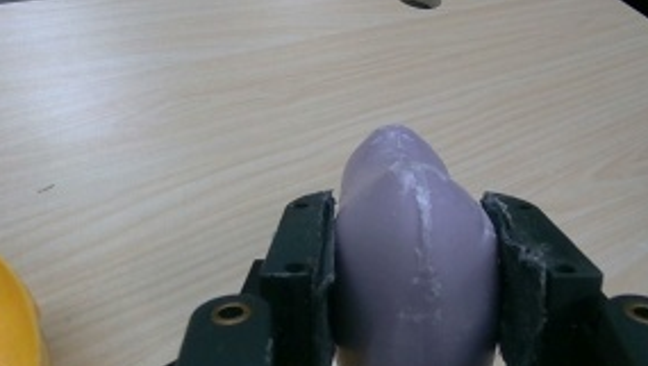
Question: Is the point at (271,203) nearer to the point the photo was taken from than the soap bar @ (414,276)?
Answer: No.

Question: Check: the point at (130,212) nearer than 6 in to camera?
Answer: No.

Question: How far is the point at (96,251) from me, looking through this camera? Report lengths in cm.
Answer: That's 27.1 cm.

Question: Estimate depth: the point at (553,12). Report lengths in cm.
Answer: It's roughly 52.1 cm from the lens.

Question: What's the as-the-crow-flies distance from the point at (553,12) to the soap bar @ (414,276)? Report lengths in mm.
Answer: It's about 543 mm.

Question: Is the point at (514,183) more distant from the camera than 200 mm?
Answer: Yes.

